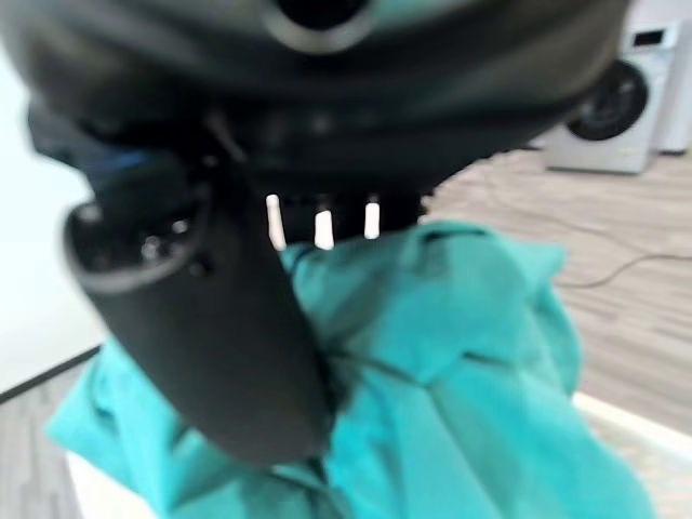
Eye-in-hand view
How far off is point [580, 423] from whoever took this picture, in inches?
3.5in.
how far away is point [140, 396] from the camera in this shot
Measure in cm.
9.0cm.
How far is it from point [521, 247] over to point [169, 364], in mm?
107mm.
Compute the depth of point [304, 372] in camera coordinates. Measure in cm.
7.6cm.
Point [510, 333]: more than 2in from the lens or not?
Yes.
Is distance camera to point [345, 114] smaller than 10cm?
Yes.
